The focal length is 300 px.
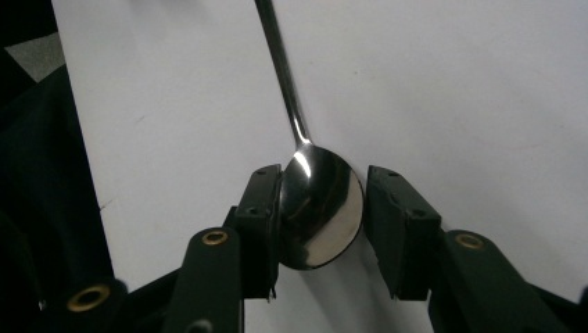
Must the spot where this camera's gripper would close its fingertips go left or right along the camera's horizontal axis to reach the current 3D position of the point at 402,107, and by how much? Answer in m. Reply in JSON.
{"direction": "right", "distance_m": 0.037}

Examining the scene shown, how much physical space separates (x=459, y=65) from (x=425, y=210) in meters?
0.087

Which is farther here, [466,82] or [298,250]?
[466,82]

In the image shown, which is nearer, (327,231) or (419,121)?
(327,231)

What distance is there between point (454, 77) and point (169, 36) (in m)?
0.151

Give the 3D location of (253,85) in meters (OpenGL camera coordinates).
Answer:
(-0.020, 0.039, -0.146)

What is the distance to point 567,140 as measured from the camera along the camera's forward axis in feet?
0.351

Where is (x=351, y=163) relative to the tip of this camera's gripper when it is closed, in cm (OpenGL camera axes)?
(1.4, 0.8, -0.6)

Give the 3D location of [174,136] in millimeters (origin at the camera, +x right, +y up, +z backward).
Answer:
(-57, 14, -144)

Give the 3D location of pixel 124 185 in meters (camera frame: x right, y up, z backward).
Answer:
(-0.079, -0.009, -0.140)

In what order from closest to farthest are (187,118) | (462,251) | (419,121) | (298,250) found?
1. (462,251)
2. (298,250)
3. (419,121)
4. (187,118)

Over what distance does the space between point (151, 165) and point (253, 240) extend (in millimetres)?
91

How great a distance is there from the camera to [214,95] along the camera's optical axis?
5.86 inches

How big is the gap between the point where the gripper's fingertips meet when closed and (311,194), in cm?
1.9

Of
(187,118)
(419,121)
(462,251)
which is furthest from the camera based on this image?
(187,118)

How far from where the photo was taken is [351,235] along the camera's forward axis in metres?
0.088

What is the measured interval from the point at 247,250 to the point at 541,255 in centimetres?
9.4

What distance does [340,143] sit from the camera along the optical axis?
0.125 meters

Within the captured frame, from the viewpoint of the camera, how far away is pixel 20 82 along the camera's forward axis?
30.9cm

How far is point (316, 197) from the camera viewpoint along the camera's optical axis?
93 millimetres

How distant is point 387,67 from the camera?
134 millimetres

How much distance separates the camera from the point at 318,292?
105 mm

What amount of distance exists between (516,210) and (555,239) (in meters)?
0.013

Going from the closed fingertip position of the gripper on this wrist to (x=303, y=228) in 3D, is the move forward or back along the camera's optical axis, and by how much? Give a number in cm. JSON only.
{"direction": "back", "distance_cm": 2.2}

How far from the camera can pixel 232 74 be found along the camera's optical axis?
152 millimetres

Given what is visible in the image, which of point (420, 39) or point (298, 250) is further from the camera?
point (420, 39)

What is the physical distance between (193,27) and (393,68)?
11.4 cm
